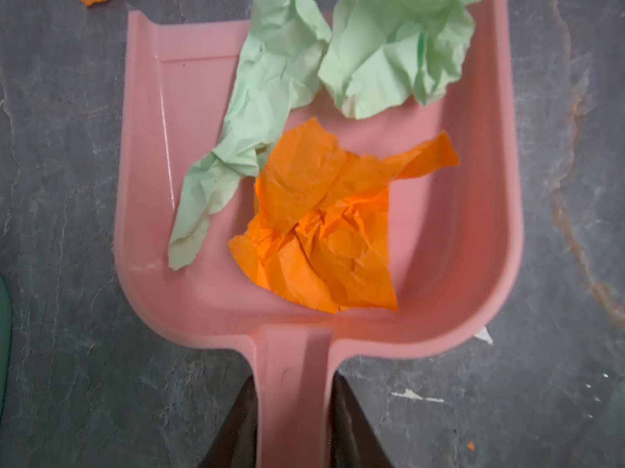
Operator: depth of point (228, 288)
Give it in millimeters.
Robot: 119
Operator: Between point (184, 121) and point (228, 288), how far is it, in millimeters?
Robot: 75
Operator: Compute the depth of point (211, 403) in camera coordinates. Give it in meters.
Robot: 0.144
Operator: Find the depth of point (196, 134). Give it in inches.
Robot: 4.7
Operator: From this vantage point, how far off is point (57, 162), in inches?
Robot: 5.9
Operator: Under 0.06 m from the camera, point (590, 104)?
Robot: No
